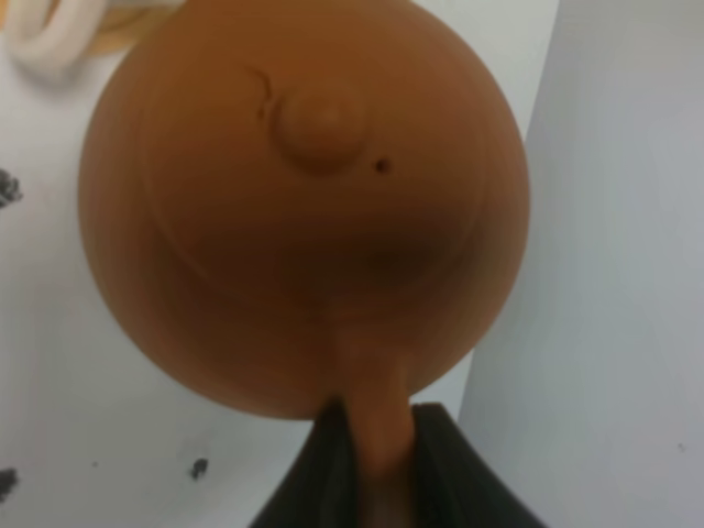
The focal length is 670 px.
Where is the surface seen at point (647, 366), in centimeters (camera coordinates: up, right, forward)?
(-5.4, 15.7, 36.3)

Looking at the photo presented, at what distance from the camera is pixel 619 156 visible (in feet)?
1.24

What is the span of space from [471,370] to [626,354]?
0.10m

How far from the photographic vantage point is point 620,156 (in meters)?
0.38

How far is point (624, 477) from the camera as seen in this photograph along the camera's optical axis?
1.207 ft

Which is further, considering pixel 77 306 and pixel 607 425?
pixel 607 425

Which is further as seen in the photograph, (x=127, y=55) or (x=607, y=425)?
(x=607, y=425)

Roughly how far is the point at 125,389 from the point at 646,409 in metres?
0.27

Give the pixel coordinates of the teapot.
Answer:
(303, 210)

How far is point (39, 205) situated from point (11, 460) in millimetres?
76

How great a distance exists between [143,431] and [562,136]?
0.29 m

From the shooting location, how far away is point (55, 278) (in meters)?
0.19

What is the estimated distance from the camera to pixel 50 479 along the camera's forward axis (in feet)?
0.68

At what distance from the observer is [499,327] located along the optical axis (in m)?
0.42

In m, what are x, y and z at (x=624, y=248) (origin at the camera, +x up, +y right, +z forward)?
(0.010, 0.149, 0.373)

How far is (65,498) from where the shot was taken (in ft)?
0.70

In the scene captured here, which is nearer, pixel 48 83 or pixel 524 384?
pixel 48 83

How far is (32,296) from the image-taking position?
0.598 ft
